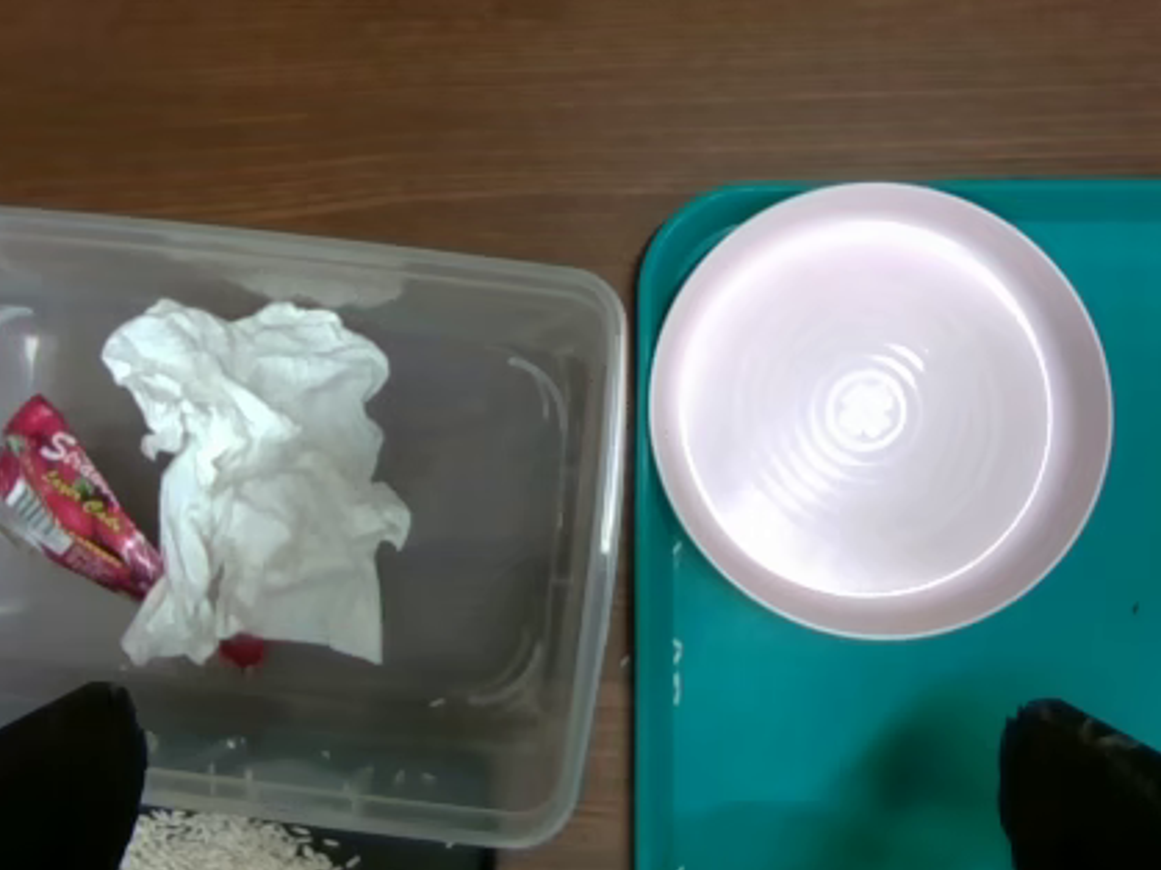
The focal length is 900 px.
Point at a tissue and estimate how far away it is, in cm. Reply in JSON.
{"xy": [250, 386], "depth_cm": 34.8}
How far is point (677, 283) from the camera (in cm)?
39.1
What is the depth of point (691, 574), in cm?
38.2
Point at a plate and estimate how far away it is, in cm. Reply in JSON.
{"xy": [885, 414], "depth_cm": 38.4}
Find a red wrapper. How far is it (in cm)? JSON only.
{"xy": [54, 511], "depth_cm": 35.2}
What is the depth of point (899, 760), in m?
0.371
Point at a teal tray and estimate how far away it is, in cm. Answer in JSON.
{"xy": [816, 735], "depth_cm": 37.3}
